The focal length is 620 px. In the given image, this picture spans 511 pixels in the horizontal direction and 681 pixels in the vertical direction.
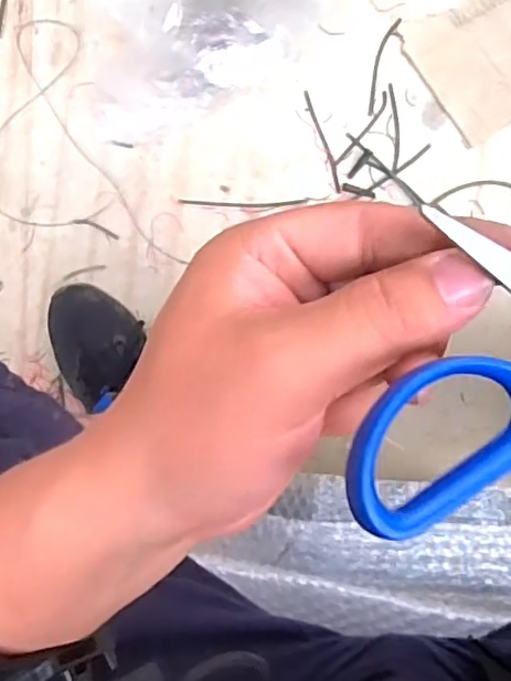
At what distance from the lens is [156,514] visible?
16.8 cm

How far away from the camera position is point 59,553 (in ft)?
0.564

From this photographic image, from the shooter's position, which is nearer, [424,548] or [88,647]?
[88,647]

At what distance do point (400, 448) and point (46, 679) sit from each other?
63.0cm

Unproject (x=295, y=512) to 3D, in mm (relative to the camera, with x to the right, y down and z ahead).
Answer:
(32, 137, 509)

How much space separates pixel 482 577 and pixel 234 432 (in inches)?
16.55

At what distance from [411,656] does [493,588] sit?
127 millimetres

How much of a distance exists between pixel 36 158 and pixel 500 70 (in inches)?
21.45

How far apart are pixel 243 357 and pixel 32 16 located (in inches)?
29.31

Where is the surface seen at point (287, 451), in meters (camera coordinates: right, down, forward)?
(0.008, 0.027, 0.156)

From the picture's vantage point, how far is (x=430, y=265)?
0.511 ft

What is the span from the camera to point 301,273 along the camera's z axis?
17.2cm

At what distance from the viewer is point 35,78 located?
0.724 meters

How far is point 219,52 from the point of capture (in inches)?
26.54

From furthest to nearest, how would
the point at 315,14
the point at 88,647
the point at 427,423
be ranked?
1. the point at 427,423
2. the point at 315,14
3. the point at 88,647

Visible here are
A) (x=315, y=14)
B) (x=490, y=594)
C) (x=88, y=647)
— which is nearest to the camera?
(x=88, y=647)

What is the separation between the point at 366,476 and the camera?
0.130 meters

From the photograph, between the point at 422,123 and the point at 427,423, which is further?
the point at 427,423

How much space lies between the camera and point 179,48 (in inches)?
25.42

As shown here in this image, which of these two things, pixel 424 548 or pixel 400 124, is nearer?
pixel 424 548

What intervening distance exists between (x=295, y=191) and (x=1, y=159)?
1.171 ft

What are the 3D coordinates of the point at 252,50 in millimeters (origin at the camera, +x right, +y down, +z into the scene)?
(-4, -328, 682)

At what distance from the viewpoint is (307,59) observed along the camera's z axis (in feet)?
2.274
